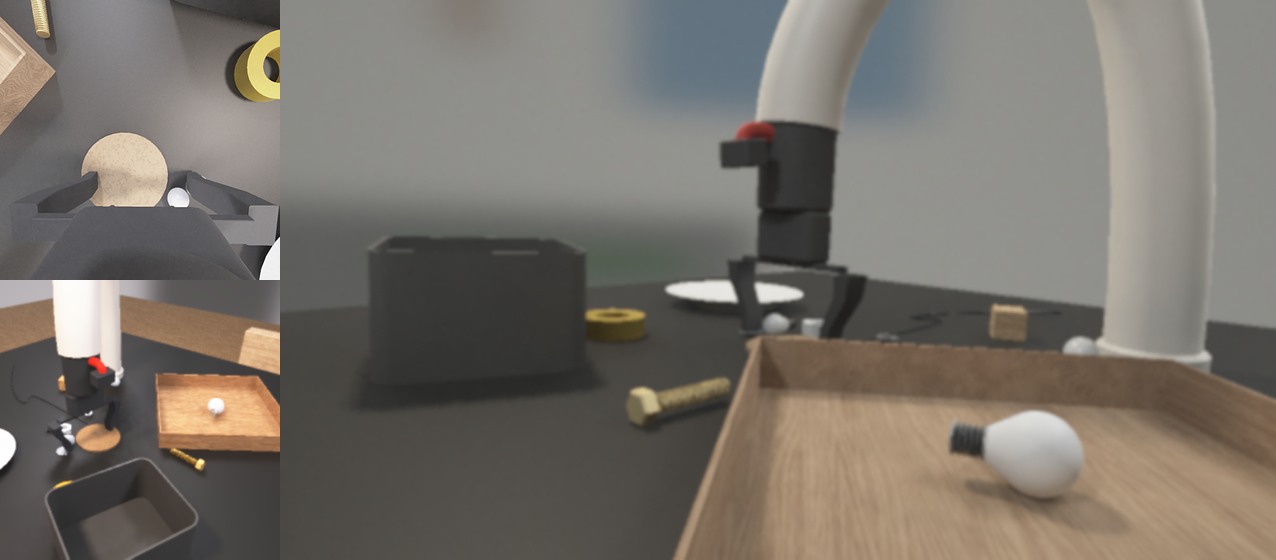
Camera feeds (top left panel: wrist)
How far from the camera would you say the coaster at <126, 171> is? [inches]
It's about 6.3 in away.
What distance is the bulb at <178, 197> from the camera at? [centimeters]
14.3 cm or so.
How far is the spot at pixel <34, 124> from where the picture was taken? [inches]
Roughly 6.3 in from the viewpoint.
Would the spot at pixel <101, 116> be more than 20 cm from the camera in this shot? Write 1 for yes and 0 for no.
0
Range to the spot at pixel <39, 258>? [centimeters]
Somewhere near 17.6 cm.
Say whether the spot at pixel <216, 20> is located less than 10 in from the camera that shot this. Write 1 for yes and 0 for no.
1
